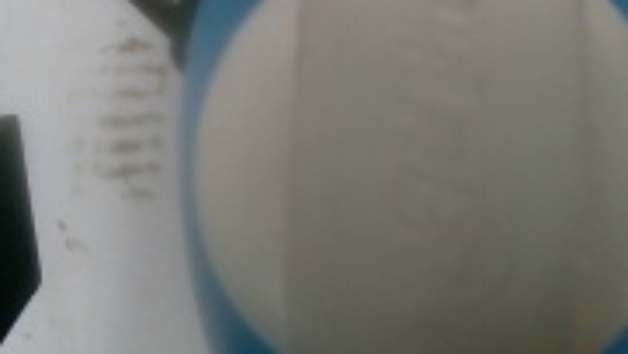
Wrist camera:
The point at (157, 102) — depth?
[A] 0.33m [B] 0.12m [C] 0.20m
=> A
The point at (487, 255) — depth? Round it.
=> 0.05m
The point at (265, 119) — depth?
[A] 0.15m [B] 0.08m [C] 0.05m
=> C
